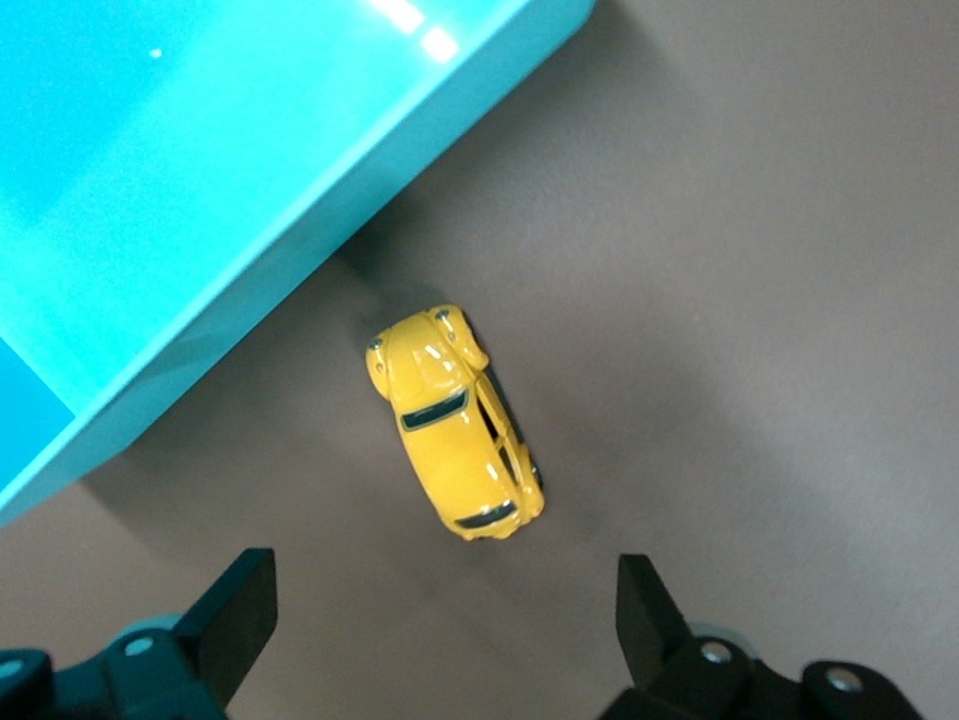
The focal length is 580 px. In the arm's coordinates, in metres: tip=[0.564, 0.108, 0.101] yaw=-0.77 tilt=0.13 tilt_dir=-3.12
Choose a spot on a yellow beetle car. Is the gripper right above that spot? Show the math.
Yellow beetle car: at (427, 363)
Spot straight below the gripper: (474, 489)
Error right in the image ~ -0.020 m
Error up in the image ~ 0.049 m
Image right, in the arm's axes = (cos(yaw), sin(yaw)) = (cos(-0.77), sin(-0.77)) = (0.718, -0.696)
Image up, in the arm's axes = (-sin(yaw), cos(yaw)) = (0.696, 0.718)
Move = error right * image right + error up * image up = -0.020 * (0.718, -0.696) + 0.049 * (0.696, 0.718) = (0.020, 0.049) m
Goal = tip + move = (0.564, 0.108) + (0.020, 0.049) = (0.584, 0.157) m
Length of the move = sqrt(0.020**2 + 0.049**2) = 0.053 m
Lined up (within 0.02 m)? 0.053 >= 0.02, so no
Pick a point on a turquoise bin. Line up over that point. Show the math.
Turquoise bin: at (174, 131)
Spot straight below the gripper: (474, 489)
Error right in the image ~ -0.131 m
Error up in the image ~ 0.148 m
Image right, in the arm's axes = (cos(yaw), sin(yaw)) = (cos(-0.77), sin(-0.77)) = (0.718, -0.696)
Image up, in the arm's axes = (-sin(yaw), cos(yaw)) = (0.696, 0.718)
Move = error right * image right + error up * image up = -0.131 * (0.718, -0.696) + 0.148 * (0.696, 0.718) = (0.009, 0.197) m
Goal = tip + move = (0.564, 0.108) + (0.009, 0.197) = (0.573, 0.305) m
Length of the move = sqrt(0.009**2 + 0.197**2) = 0.197 m
Lined up before moving (within 0.02 m)? 0.197 >= 0.02, so no
